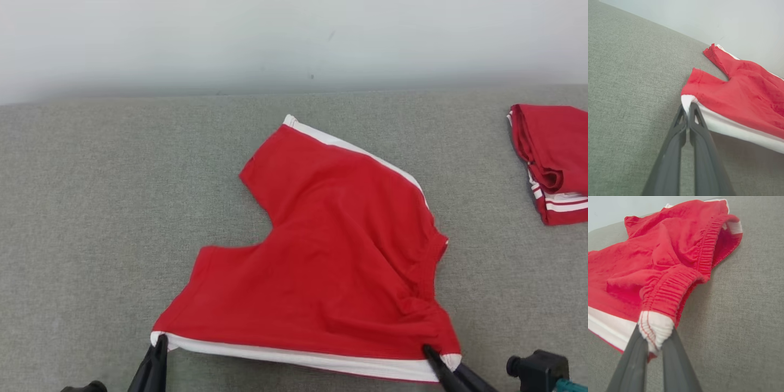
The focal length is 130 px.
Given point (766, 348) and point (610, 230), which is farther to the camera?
point (610, 230)

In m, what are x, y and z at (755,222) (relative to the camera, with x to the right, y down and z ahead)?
(0.102, -0.107, 0.228)

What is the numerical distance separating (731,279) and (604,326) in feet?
0.51

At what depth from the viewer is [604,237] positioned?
387 millimetres

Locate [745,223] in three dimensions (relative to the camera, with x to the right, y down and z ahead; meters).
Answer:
(0.090, -0.108, 0.232)

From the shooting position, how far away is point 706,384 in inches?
4.54

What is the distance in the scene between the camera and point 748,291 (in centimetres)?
15.6

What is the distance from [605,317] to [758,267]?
7.17 inches

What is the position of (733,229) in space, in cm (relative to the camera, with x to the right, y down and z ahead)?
(6.1, -8.5, 19.9)

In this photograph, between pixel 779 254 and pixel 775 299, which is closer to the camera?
pixel 775 299

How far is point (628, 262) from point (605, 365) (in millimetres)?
168

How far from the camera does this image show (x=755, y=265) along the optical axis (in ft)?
0.57

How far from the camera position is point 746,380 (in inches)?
4.40

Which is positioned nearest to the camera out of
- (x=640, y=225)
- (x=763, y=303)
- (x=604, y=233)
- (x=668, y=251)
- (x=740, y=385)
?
(x=740, y=385)

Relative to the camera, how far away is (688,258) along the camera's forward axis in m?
0.17

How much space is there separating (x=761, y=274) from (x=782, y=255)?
1.41 inches

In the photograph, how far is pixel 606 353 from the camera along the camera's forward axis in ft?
0.50

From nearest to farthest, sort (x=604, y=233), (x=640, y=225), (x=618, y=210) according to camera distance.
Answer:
(x=640, y=225), (x=604, y=233), (x=618, y=210)

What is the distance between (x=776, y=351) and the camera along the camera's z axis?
0.392 feet

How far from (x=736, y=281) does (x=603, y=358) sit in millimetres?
189

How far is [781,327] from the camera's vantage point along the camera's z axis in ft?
0.42

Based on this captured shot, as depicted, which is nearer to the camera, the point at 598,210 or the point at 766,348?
the point at 766,348

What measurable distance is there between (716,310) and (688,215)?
198mm
